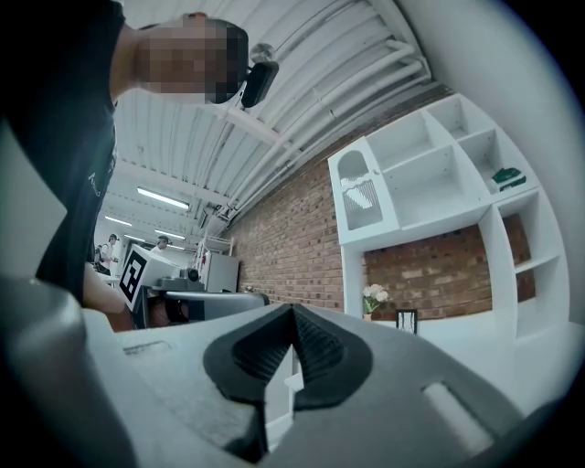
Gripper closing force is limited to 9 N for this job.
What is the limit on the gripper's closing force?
9 N

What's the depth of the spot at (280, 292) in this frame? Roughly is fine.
1.5 m

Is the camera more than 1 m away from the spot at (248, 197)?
yes

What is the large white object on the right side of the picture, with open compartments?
A white shelving unit

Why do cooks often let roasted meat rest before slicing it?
Resting helps the meat hold on to more of its juices when it is cut.

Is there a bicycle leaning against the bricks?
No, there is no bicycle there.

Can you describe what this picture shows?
A fisheye view past a gripper shows a person with a blurred face on the left, a white shelving unit on the right, and a brick wall under a white ceiling with pipes.

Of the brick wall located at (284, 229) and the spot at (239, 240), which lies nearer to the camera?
the brick wall located at (284, 229)

